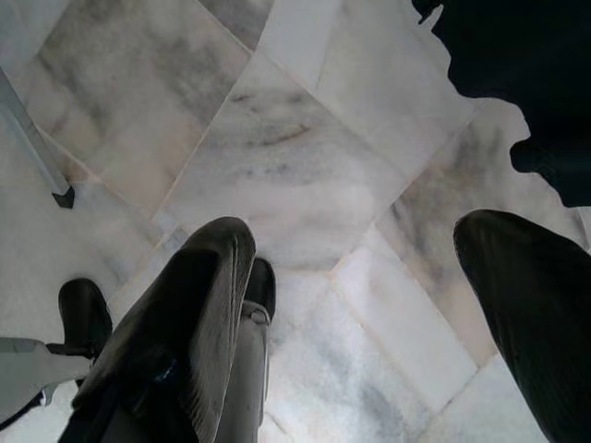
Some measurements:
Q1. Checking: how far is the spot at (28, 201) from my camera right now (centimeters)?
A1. 62.4 centimeters.

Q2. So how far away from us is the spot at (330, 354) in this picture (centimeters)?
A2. 63.8 centimeters.

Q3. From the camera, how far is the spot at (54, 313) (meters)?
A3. 0.625 meters.

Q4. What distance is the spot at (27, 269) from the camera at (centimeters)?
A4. 62.2 centimeters.

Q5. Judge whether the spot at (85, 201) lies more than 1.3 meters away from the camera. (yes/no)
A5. No.

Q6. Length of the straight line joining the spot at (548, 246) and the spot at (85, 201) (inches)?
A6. 27.1 inches.

